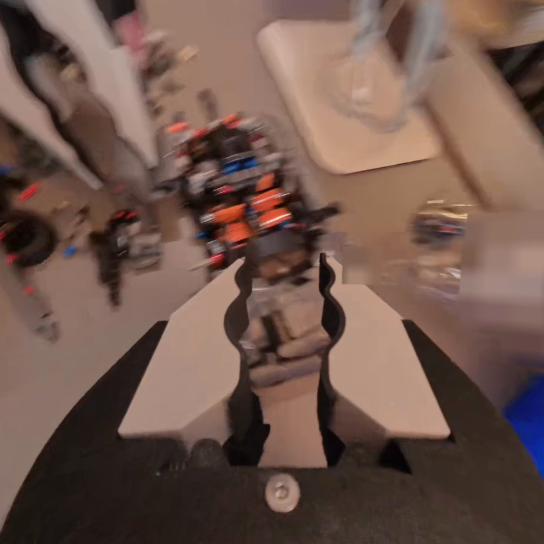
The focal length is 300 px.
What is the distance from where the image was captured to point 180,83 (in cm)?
32.8

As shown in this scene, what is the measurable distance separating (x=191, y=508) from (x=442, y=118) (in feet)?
1.605

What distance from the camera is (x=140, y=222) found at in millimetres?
260

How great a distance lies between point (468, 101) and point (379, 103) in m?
0.161

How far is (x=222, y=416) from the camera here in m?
0.067

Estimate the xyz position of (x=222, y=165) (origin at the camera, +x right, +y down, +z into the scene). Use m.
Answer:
(-0.037, -0.080, 0.234)

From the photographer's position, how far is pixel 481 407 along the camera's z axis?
6.4cm

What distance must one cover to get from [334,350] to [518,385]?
304 millimetres

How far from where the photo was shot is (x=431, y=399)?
2.60 inches

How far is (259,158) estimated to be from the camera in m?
0.246

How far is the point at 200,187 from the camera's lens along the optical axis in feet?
0.769

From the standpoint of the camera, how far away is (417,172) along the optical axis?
0.351m

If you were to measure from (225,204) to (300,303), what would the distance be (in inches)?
4.06

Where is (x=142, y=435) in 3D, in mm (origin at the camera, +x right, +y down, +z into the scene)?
(-27, 34, 61)

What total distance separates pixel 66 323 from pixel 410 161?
1.237ft

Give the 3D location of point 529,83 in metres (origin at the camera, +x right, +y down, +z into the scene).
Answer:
(1.479, -1.072, 1.690)

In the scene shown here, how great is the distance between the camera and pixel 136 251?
23.5cm

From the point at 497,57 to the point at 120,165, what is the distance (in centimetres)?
214.8
